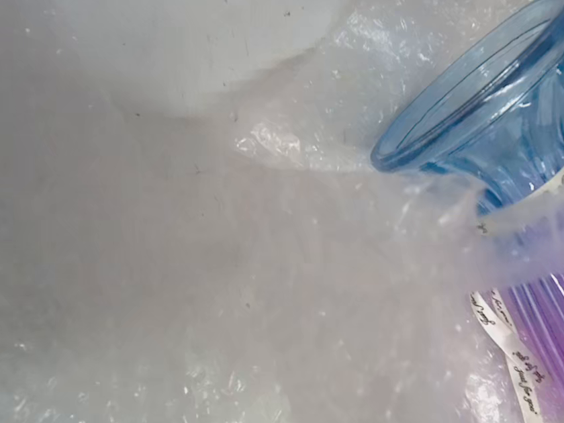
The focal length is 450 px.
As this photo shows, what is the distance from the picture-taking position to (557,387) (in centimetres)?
18.4

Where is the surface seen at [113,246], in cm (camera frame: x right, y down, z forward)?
(-6.1, 1.2, 17.6)

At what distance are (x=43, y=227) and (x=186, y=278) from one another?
0.05 meters

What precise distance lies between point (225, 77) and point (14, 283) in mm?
105

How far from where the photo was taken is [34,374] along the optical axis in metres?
0.17

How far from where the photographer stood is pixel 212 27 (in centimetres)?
19.5

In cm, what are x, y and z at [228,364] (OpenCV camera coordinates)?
(-2.0, 5.9, 18.9)

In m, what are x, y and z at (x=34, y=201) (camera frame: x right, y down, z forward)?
(-0.085, -0.003, 0.169)

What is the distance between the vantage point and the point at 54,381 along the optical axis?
0.17 meters

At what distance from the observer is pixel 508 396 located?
0.21 m

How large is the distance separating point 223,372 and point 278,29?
142mm

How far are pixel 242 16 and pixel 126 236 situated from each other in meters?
0.10

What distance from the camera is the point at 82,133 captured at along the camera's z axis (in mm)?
175

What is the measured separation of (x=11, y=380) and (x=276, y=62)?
0.15 m

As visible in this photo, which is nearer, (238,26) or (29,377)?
(29,377)

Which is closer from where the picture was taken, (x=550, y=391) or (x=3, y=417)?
(x=3, y=417)

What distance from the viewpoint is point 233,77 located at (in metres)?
0.20

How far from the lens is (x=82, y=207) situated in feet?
0.57

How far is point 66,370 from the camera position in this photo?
168 millimetres

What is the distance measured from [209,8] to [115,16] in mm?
37

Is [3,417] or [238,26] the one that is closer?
[3,417]
